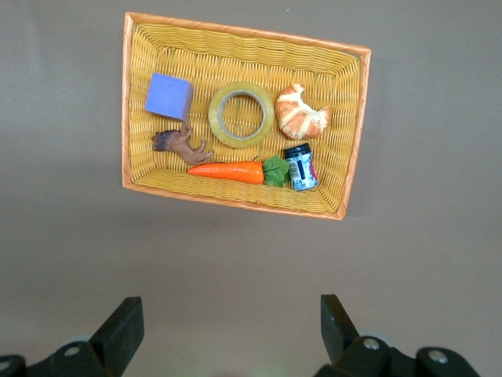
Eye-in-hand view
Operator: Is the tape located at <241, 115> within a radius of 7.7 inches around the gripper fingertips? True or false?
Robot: False.
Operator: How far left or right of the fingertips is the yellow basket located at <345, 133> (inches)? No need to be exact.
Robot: 7 inches right or so.
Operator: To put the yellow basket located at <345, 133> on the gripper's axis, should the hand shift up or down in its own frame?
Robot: Move the gripper up.
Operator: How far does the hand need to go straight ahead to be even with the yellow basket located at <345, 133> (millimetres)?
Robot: 379 millimetres from the fingertips.
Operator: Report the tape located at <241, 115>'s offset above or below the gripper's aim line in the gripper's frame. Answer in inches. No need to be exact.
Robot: Move the gripper 6 inches up.
